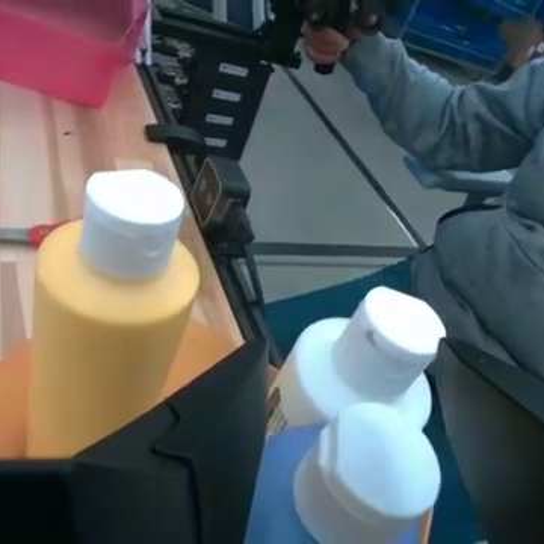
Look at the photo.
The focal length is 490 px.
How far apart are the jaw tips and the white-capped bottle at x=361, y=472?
23 millimetres, roughly.
